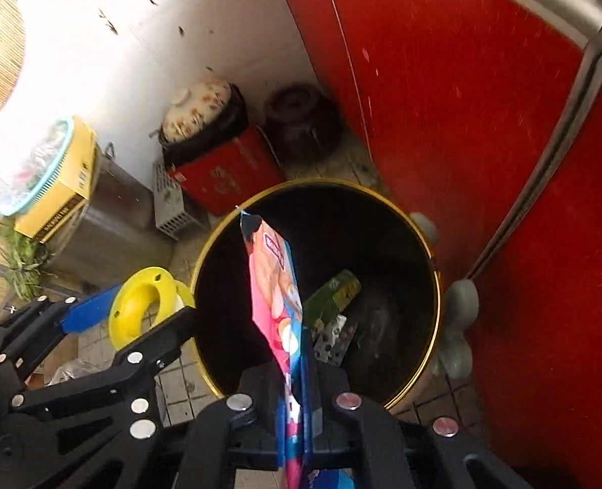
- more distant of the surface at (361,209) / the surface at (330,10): The surface at (330,10).
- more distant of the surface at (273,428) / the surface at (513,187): The surface at (513,187).
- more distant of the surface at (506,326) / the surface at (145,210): The surface at (145,210).
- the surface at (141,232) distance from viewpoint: 81.5 cm.
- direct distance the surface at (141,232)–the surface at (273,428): 87.7 cm.
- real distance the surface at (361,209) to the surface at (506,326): 22.5 cm.
